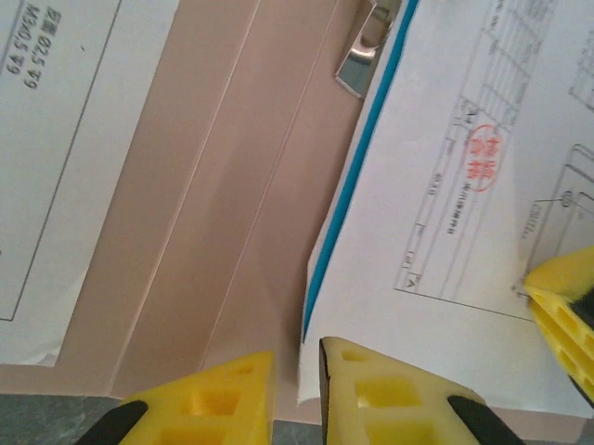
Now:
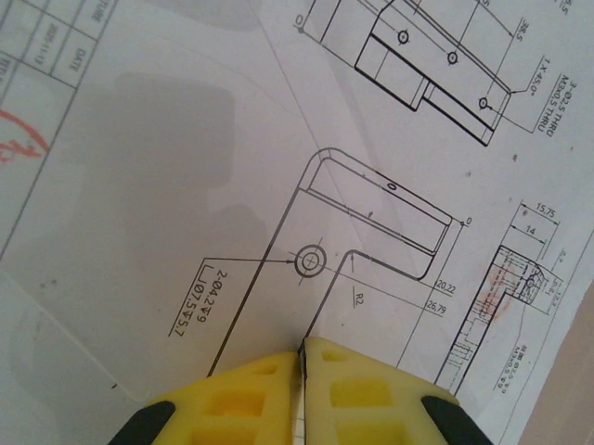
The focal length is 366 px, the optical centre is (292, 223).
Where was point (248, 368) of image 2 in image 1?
moved
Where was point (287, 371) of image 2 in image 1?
on the gripper
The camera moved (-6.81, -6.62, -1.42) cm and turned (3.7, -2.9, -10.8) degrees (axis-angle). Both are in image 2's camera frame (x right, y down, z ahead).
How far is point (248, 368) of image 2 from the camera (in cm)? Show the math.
In image 1: it moved, so can't triangulate
Depth ≈ 7.8 cm
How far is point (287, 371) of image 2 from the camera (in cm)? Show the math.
In image 1: it moves with the camera, so can't triangulate
Depth ≈ 7.7 cm
